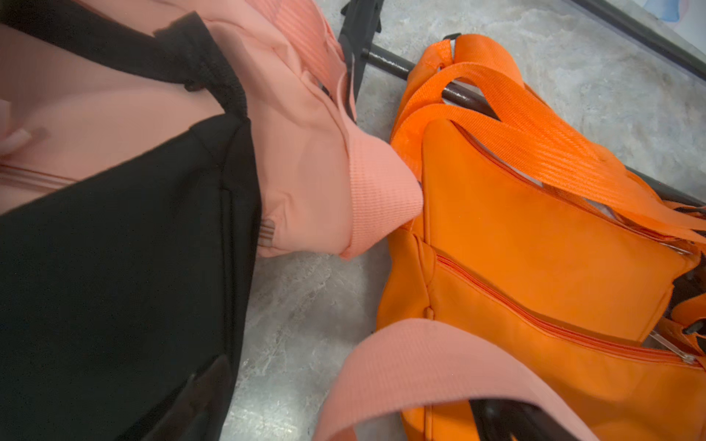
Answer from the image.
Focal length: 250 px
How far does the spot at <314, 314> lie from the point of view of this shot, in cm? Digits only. 17.9
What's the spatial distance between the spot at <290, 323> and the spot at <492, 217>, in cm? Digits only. 17.6
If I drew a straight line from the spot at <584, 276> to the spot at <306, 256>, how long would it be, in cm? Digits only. 23.6
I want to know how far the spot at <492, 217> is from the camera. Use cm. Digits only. 20.2
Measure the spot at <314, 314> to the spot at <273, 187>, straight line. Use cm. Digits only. 8.9
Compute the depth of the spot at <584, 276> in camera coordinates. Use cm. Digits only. 21.2
